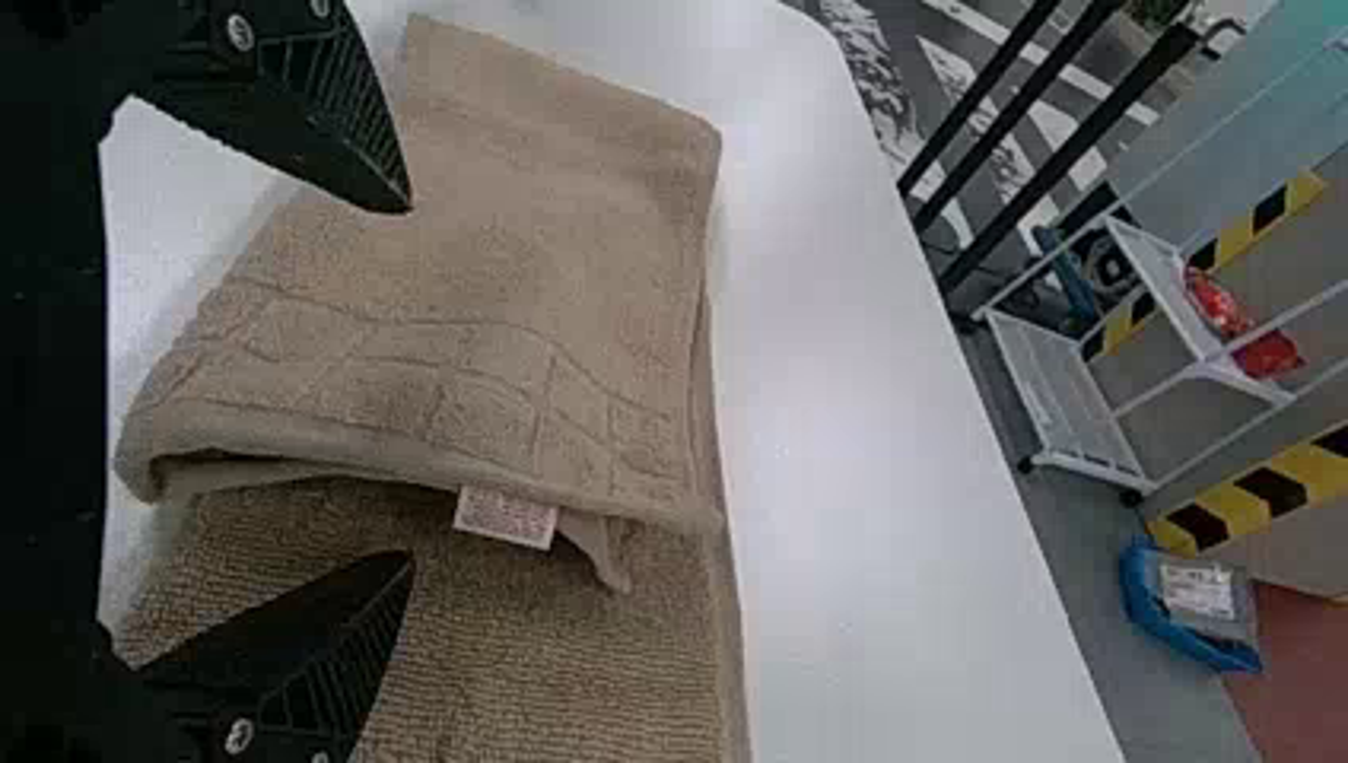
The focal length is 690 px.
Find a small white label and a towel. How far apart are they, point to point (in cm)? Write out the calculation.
Small white label: at (503, 516), depth ≈ 19.5 cm
Towel: at (446, 348), depth ≈ 22.5 cm
Difference in the image plane ≈ 5.6 cm
Depth difference = 22.5 - 19.5 = 3.0 cm
Total distance = √(difference in the image plane² + depth difference²) = √(5.6² + 3.0²) = 6.4 cm
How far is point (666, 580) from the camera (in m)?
0.23
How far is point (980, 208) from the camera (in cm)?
273.3
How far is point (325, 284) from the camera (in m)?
0.23
